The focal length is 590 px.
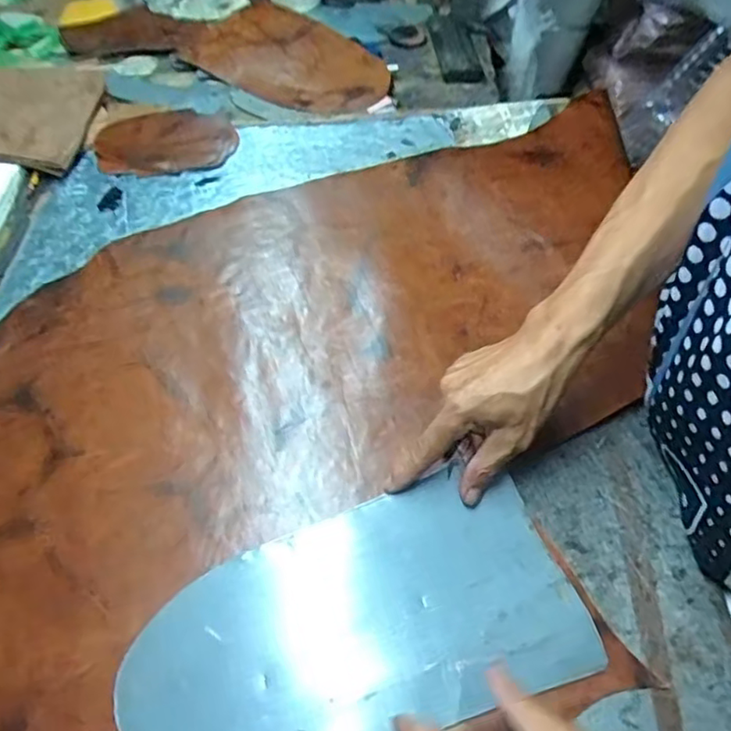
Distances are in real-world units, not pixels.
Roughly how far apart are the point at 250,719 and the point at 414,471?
0.642 ft

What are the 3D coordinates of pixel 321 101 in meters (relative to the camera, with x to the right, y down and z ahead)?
(-0.058, -0.342, 0.788)

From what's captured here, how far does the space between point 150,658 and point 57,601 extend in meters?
0.086

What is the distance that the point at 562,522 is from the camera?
436mm

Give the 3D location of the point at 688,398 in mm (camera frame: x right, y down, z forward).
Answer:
(197, 21, 362)

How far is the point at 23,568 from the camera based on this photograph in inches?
16.92

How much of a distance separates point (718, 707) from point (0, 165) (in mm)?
828

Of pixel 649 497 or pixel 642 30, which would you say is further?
pixel 642 30

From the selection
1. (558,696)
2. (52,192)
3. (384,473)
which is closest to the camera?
(558,696)

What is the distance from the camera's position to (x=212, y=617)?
403 millimetres

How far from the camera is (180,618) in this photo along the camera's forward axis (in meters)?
0.403

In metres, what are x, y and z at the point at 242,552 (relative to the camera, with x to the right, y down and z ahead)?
(-0.091, 0.139, 0.432)

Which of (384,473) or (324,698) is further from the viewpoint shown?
(384,473)

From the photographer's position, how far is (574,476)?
1.493 feet

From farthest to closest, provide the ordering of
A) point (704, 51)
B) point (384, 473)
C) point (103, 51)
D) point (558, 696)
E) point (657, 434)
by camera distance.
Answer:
1. point (704, 51)
2. point (103, 51)
3. point (384, 473)
4. point (657, 434)
5. point (558, 696)

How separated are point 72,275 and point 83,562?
1.036 feet

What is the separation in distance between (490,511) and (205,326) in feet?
1.005

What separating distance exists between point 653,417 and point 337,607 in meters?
0.258

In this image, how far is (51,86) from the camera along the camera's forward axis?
0.750 meters

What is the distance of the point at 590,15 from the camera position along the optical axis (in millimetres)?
2080

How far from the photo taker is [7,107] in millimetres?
714

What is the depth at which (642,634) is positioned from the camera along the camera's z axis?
386 millimetres

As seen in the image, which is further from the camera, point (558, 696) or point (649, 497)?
point (649, 497)
